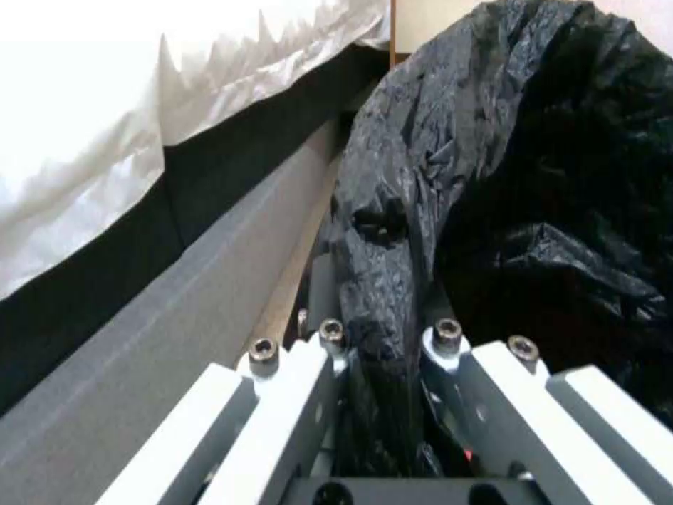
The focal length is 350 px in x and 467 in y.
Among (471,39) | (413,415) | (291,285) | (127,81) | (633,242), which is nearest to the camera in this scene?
(413,415)

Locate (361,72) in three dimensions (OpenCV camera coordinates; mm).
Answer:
(73, -396, 1019)

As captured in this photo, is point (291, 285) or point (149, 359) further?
point (291, 285)

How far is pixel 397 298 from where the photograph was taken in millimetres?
99

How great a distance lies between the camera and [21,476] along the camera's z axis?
0.305 meters

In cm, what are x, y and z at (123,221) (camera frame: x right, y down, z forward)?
(-23.6, -2.5, 38.2)

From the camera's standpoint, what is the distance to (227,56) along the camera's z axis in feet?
1.453

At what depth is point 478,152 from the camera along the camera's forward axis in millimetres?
121

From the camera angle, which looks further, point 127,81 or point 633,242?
point 127,81

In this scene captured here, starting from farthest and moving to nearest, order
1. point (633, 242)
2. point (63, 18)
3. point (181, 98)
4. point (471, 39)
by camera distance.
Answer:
1. point (181, 98)
2. point (63, 18)
3. point (633, 242)
4. point (471, 39)

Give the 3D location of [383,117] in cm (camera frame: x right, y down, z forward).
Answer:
(1.6, -3.6, 12.2)

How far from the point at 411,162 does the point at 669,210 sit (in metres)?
0.143

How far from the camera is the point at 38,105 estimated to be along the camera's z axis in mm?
265

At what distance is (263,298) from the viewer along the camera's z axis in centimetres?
65.9

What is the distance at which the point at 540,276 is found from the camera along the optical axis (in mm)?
200

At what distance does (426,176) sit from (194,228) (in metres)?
0.436

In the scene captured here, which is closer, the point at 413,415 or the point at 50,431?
the point at 413,415

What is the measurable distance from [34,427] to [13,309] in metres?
0.082

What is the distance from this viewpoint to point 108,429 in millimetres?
379

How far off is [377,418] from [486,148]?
7.9 centimetres

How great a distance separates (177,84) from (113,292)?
0.187 metres

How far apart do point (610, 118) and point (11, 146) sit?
379 millimetres

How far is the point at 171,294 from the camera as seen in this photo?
44.1 cm
